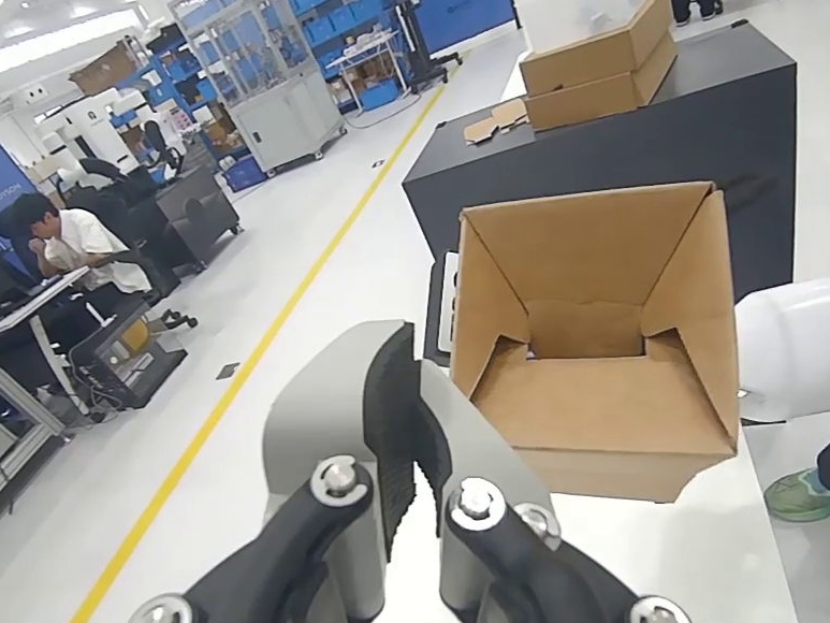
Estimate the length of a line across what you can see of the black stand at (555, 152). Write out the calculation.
Physical size ≈ 74.0 cm
Edges: (422, 150), (795, 157)
Apparent size = sqrt((795 - 422)^2 + (157 - 150)^2) = 373 px
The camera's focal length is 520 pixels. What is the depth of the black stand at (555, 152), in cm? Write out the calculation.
Distance = focal length * physical size / apparent size = 520 * 74.0 / 373 = 103.2 cm
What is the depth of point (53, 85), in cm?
596.4
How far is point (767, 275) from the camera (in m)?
1.02
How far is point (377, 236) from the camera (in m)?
3.23
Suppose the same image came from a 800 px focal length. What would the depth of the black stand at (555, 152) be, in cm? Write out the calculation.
Distance = focal length * physical size / apparent size = 800 * 74.0 / 373 = 158.7 cm
